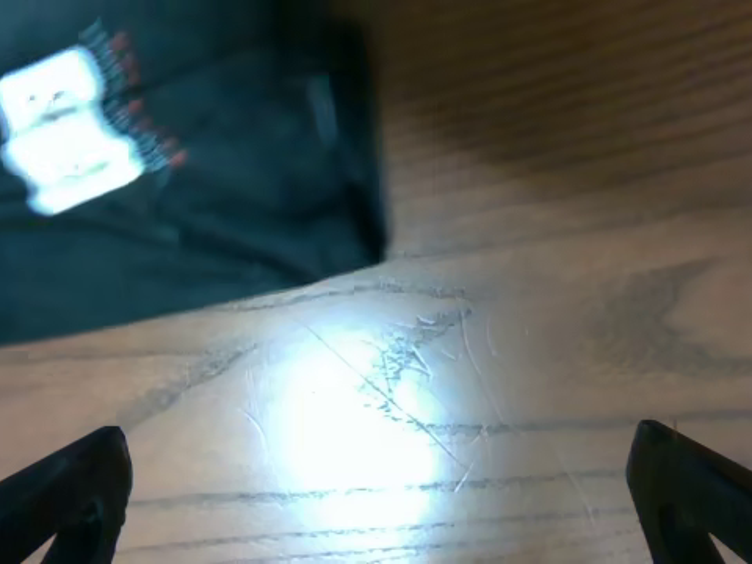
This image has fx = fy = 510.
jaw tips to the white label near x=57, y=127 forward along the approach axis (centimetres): 10.6
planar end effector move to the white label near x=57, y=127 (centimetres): left 10.9, then up 4.7
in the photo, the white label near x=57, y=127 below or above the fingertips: above
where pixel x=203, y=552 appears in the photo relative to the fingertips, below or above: below
